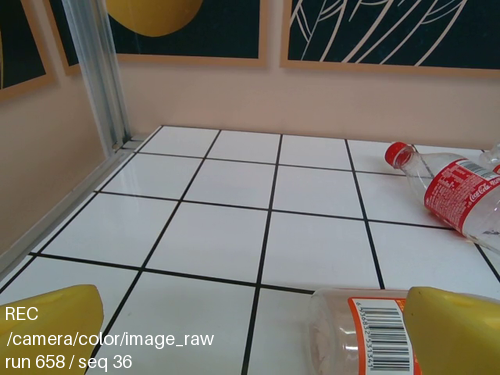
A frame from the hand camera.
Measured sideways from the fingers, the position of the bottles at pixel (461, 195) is nineteen centimetres to the right.
